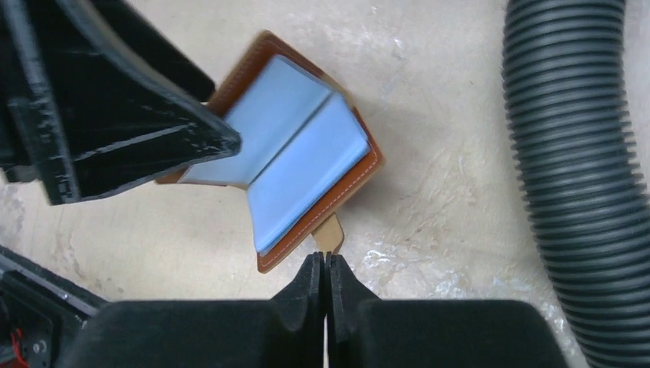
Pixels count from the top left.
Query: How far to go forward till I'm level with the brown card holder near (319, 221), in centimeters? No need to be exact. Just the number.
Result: 3
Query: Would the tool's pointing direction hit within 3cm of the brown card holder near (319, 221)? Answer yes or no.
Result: yes
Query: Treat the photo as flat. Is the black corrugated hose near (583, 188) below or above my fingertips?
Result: above
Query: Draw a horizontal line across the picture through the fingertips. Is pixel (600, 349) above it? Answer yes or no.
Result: no
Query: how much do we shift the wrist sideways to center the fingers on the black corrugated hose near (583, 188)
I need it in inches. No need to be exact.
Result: 4 to the right
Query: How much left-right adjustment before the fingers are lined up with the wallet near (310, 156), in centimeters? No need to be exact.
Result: 1 to the left
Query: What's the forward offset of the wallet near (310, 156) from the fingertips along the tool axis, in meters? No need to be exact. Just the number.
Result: 0.06
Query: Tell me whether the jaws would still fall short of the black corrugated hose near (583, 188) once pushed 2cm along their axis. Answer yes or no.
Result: no
